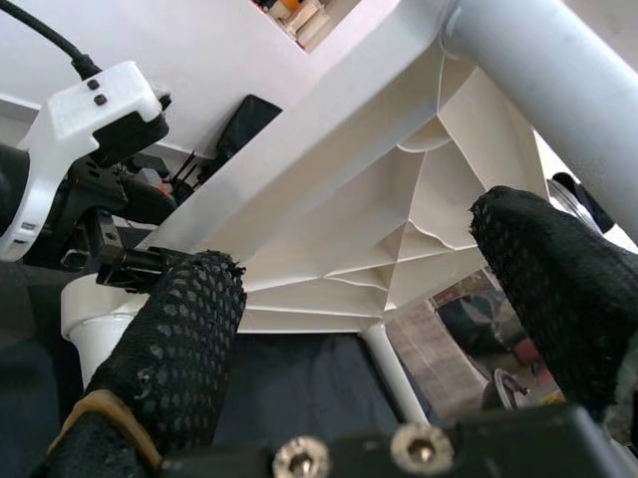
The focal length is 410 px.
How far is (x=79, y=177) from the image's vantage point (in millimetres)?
195

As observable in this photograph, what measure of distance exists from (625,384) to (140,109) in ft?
0.653

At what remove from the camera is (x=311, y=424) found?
447 millimetres

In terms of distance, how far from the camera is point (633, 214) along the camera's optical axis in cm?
16.1

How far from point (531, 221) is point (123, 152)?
193mm

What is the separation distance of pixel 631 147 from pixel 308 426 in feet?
1.318

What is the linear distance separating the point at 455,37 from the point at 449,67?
0.014 meters

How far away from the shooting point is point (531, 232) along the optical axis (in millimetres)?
78

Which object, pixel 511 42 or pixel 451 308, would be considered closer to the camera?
pixel 511 42

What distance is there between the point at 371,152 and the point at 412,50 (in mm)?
52

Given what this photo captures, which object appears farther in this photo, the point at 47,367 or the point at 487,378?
the point at 487,378

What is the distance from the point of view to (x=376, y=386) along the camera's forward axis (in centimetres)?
61.3

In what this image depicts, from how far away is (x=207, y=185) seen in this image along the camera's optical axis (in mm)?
221

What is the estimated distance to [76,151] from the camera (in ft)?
0.604

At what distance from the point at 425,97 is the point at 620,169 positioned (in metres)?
0.087

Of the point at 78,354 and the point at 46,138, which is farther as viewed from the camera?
the point at 78,354

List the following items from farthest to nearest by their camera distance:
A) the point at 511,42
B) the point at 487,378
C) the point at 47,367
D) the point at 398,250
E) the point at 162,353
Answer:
1. the point at 487,378
2. the point at 398,250
3. the point at 47,367
4. the point at 511,42
5. the point at 162,353

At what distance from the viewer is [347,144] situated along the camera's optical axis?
0.655ft

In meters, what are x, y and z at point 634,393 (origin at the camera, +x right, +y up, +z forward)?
(0.051, -0.026, 0.065)

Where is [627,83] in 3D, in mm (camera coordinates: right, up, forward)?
(126, 61, 163)

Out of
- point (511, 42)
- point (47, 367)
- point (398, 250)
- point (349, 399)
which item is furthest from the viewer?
point (349, 399)

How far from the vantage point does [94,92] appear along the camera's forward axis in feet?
0.610

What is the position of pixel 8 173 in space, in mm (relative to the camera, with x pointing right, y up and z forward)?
(-137, 26, 176)
